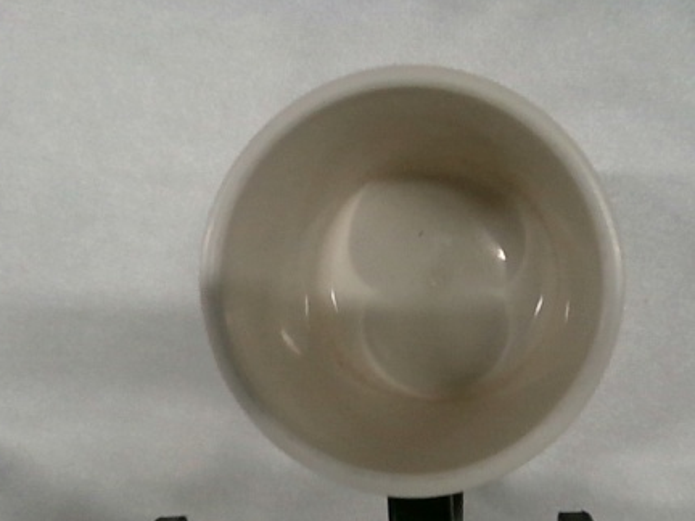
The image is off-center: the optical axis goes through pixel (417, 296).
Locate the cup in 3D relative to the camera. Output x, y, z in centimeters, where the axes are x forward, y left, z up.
22.0, 0.0, 0.2

